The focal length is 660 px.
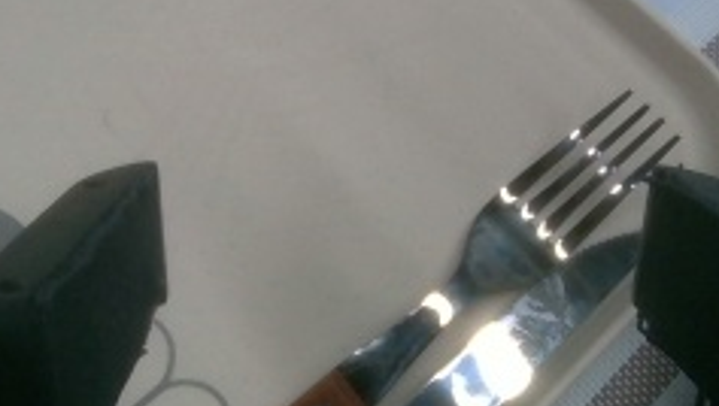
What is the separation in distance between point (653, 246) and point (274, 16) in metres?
0.14

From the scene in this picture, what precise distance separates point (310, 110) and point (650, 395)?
0.379 feet

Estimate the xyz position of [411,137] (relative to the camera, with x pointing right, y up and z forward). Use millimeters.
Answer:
(14, 18, 184)

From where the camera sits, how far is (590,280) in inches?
6.91

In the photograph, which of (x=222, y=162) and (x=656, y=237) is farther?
(x=222, y=162)

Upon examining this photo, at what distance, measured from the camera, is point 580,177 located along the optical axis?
7.27 inches

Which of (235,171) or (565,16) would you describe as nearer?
(235,171)

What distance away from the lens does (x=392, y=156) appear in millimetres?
183

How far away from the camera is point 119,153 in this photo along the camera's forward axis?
0.17 metres

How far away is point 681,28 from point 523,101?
62 mm

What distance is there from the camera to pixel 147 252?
0.09 metres

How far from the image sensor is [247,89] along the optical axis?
0.18 metres

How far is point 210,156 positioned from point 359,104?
44mm

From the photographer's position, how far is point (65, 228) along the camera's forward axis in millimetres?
77

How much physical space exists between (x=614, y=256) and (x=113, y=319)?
137 mm

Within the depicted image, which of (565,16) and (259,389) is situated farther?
(565,16)

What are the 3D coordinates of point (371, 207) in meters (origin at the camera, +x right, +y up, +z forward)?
(0.003, -0.001, 0.178)

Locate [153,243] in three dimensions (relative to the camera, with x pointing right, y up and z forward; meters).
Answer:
(-0.029, -0.006, 0.094)

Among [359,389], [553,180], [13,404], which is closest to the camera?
[13,404]

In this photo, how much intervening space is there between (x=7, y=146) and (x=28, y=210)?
0.75 inches

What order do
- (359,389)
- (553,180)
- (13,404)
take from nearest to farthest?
(13,404) < (359,389) < (553,180)

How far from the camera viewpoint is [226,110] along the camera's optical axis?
181mm

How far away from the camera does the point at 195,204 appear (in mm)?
174
